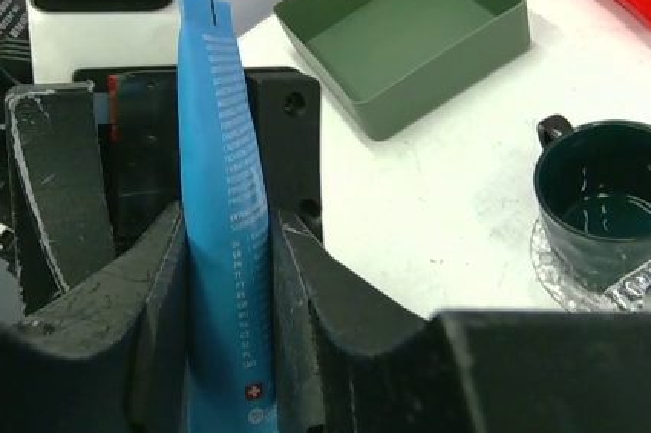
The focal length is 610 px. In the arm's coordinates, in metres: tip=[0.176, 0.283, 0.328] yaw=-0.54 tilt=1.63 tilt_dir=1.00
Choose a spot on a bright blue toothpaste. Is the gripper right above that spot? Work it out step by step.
Bright blue toothpaste: at (233, 430)
Going straight down, the gripper lands at: (230, 222)
Offset right in the picture ≈ -0.002 m
Offset up in the picture ≈ -0.047 m
Picture right, in the arm's axes = (cos(yaw), sin(yaw)) = (cos(-0.54), sin(-0.54)) = (0.858, -0.514)
Picture up, in the arm's axes = (-sin(yaw), cos(yaw)) = (0.514, 0.858)
Move = offset right × picture right + offset up × picture up = -0.002 × (0.858, -0.514) + (-0.047) × (0.514, 0.858) = (-0.026, -0.039) m
Goal = tip + move = (0.176, 0.283) + (-0.026, -0.039) = (0.150, 0.244) m
Length of the move = √((-0.026)² + (-0.039)²) = 0.047 m
Lined up (within 0.02 m)? 0.047 ≥ 0.02, so no
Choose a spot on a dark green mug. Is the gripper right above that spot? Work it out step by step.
Dark green mug: at (618, 182)
Going straight down, the gripper lands at: (230, 222)
Offset right in the picture ≈ 0.154 m
Offset up in the picture ≈ 0.179 m
Picture right, in the arm's axes = (cos(yaw), sin(yaw)) = (cos(-0.54), sin(-0.54)) = (0.858, -0.514)
Picture up, in the arm's axes = (-sin(yaw), cos(yaw)) = (0.514, 0.858)
Move = offset right × picture right + offset up × picture up = 0.154 × (0.858, -0.514) + 0.179 × (0.514, 0.858) = (0.224, 0.074) m
Goal = tip + move = (0.176, 0.283) + (0.224, 0.074) = (0.400, 0.357) m
Length of the move = √(0.224² + 0.074²) = 0.236 m
Lined up (within 0.02 m)? 0.236 ≥ 0.02, so no
